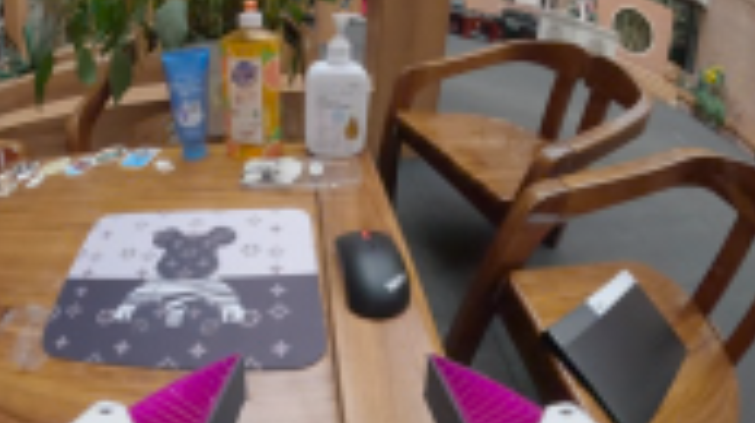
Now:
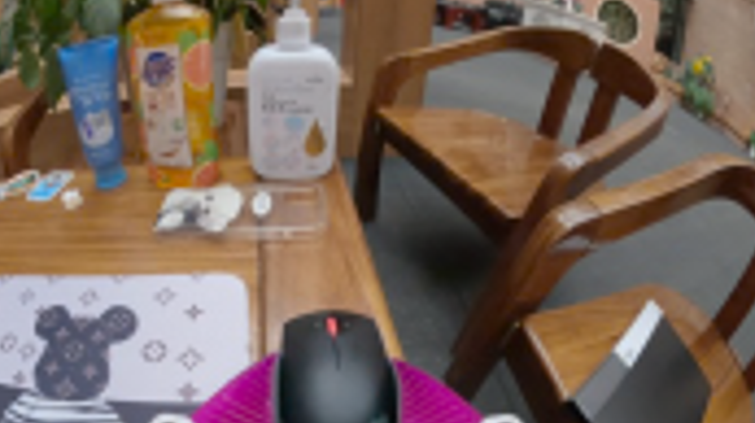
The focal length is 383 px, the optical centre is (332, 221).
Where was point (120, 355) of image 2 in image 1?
[225, 253]
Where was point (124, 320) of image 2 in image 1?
[226, 233]
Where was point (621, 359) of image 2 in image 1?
[592, 309]
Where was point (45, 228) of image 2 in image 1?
[146, 184]
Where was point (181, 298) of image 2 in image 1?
[266, 221]
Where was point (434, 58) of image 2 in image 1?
[446, 69]
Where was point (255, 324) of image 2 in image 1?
[316, 235]
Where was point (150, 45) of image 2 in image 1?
[239, 56]
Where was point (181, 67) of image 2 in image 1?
[262, 73]
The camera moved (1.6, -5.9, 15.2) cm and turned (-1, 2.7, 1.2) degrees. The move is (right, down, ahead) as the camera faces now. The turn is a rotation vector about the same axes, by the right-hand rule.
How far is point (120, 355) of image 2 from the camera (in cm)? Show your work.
Same point in image 1: (225, 253)
Lens distortion: too large to triangulate
Depth by eye ~ 20.7 cm
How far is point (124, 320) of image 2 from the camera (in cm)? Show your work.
Same point in image 1: (226, 233)
Lens distortion: too large to triangulate
Depth by eye ~ 23.0 cm
